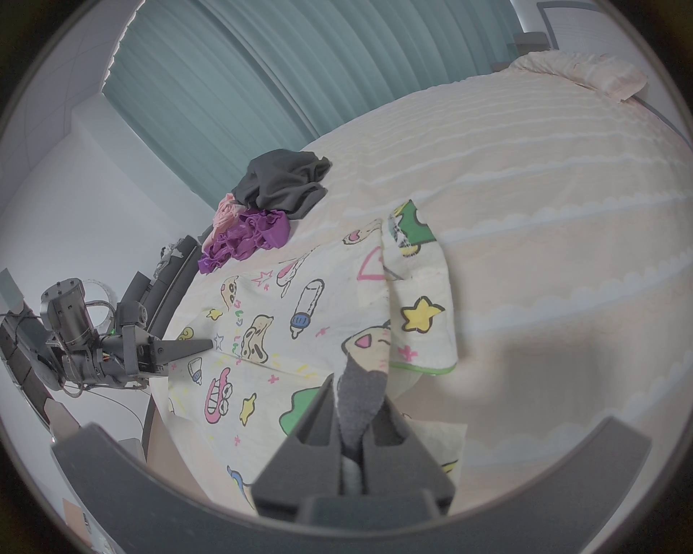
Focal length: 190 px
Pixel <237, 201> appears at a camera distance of 451 mm.
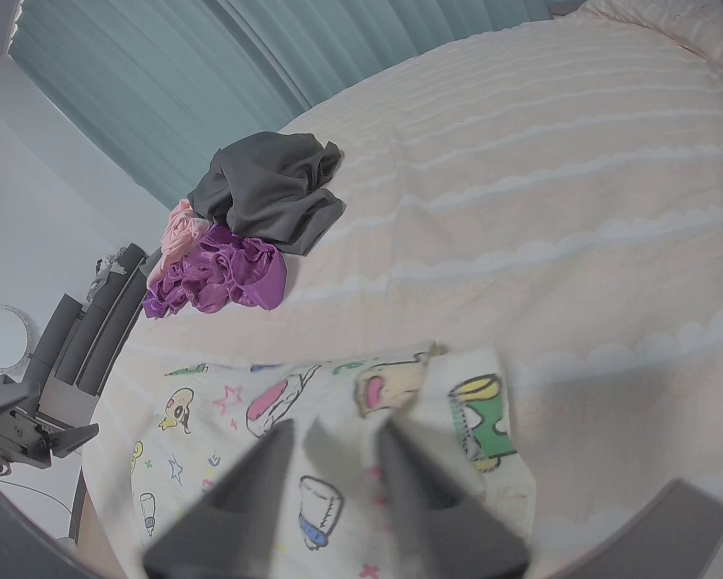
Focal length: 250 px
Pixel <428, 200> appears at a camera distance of 220 mm.
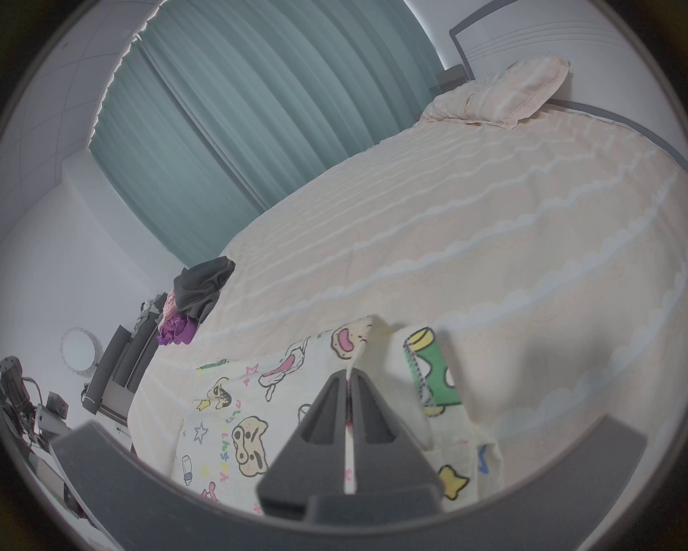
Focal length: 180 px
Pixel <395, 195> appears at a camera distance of 313 mm.
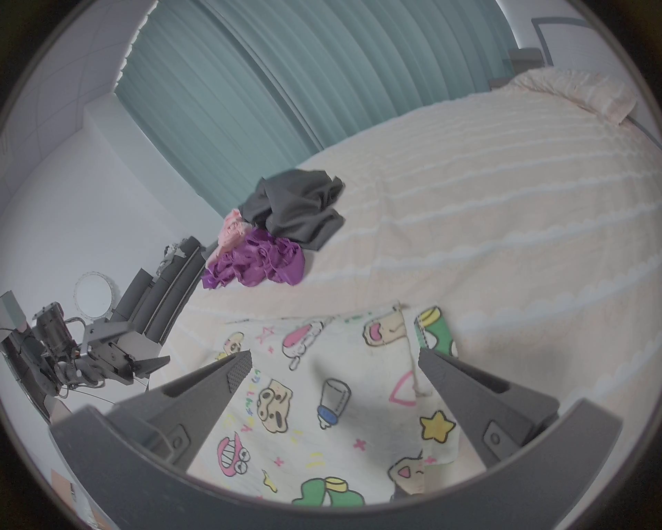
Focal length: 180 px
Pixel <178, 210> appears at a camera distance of 1631 mm.
